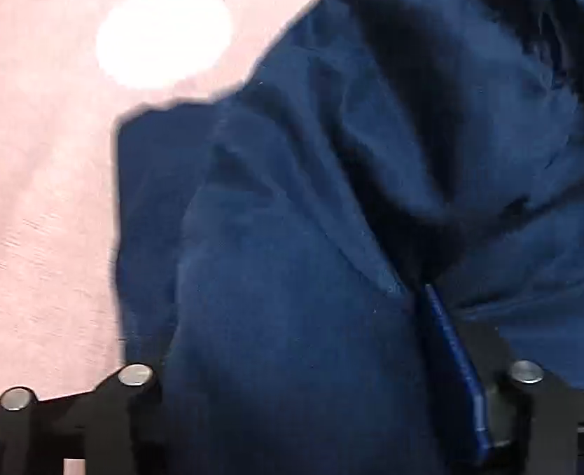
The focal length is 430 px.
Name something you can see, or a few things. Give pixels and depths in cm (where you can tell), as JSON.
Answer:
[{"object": "navy blue garment", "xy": [542, 186]}, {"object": "pink polka-dot bed cover", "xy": [38, 102], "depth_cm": 17.6}]

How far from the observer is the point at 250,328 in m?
0.096

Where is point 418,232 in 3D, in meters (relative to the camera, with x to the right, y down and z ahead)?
(0.035, -0.001, 0.116)

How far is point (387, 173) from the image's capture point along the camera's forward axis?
117 millimetres

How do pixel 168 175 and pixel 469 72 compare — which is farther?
pixel 168 175

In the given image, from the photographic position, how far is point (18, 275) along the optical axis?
14.9cm

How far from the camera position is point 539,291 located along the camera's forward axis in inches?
4.67

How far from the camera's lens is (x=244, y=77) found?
0.187 metres

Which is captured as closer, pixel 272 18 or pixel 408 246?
pixel 408 246

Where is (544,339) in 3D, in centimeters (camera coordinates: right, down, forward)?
(7.6, 3.4, 11.4)

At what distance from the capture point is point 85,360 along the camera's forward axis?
141 millimetres

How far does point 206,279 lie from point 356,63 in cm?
8.4

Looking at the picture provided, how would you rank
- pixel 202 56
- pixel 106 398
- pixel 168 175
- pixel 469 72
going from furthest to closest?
pixel 202 56 → pixel 168 175 → pixel 469 72 → pixel 106 398

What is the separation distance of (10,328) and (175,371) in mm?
102

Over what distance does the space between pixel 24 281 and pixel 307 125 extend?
0.415ft

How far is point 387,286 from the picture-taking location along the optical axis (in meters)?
0.113

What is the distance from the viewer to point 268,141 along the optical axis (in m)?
0.117

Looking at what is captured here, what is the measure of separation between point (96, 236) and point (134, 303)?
0.041m
